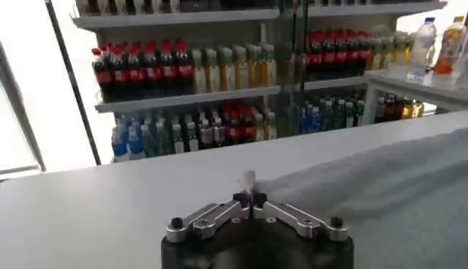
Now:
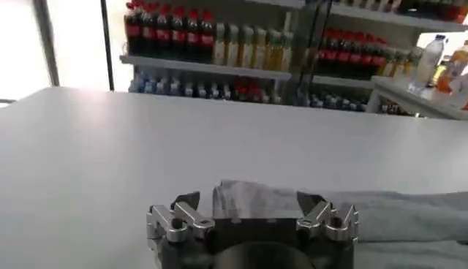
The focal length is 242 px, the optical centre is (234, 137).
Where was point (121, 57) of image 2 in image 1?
[96, 107]
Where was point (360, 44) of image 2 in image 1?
[344, 41]
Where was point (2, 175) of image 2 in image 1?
out of view
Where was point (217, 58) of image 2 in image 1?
[199, 87]
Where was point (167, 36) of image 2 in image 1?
[142, 76]
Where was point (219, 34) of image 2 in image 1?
[197, 62]
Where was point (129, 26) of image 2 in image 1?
[99, 73]
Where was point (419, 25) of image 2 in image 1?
[397, 10]
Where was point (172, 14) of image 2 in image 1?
[143, 51]
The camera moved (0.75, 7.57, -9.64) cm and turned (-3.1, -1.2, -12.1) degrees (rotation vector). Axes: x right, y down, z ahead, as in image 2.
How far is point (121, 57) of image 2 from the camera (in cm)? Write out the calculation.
In image 1: (96, 107)
Lens distortion: small
Without the rotation = (96, 107) rotated by (3.1, 1.2, 12.1) degrees = (112, 66)
Disparity in x = 112 - 121 = -9 px, too small to triangulate
Depth ≈ 119.1 cm
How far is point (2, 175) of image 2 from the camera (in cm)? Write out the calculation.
In image 1: out of view, so can't triangulate
Depth ≈ 26.4 cm
